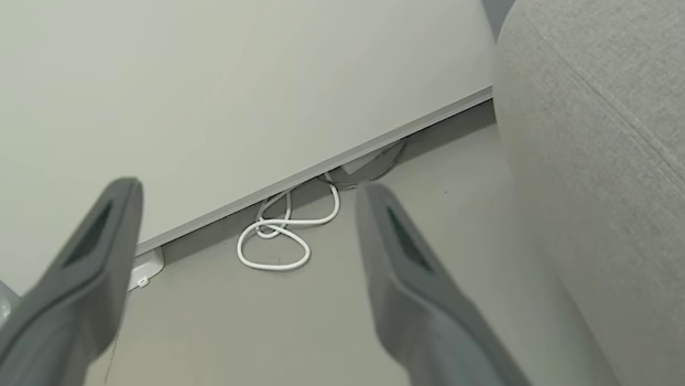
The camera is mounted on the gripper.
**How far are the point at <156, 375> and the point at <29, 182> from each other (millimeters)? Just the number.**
357

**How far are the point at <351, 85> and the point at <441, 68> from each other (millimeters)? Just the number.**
127

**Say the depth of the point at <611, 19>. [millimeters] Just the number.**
350

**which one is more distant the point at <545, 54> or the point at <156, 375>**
point at <156, 375>

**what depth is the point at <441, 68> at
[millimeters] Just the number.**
780

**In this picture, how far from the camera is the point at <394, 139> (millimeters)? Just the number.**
839

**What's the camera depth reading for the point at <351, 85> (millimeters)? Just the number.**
770

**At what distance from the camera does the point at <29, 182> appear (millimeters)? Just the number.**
775

